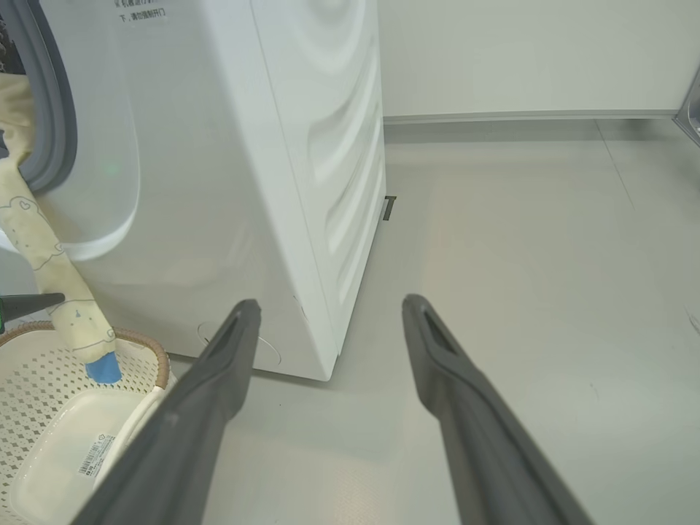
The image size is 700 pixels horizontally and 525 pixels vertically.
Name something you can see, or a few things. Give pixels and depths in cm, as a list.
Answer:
- washing machine (275, 146): 26.1 cm
- grey gasket (52, 110): 26.0 cm

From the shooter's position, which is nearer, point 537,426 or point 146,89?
point 146,89

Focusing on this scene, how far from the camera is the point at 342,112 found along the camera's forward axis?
1.304 feet

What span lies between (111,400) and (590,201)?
858 mm

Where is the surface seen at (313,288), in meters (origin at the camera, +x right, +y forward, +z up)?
(-0.036, 0.364, -0.027)

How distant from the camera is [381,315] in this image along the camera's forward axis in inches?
21.82

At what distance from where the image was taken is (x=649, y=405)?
426 millimetres

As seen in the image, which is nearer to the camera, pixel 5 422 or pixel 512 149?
pixel 5 422

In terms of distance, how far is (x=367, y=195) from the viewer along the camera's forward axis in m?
0.564

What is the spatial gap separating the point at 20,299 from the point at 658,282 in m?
0.794

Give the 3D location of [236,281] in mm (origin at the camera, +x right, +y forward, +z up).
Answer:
(-107, 341, -19)

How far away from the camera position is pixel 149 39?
0.617ft

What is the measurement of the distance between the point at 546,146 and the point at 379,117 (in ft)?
1.421

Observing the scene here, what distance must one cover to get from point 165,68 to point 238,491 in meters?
0.434

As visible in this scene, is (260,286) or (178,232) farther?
(260,286)

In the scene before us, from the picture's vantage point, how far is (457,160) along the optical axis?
0.810 meters

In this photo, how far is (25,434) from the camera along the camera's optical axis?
457mm

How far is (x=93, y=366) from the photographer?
1.315 feet
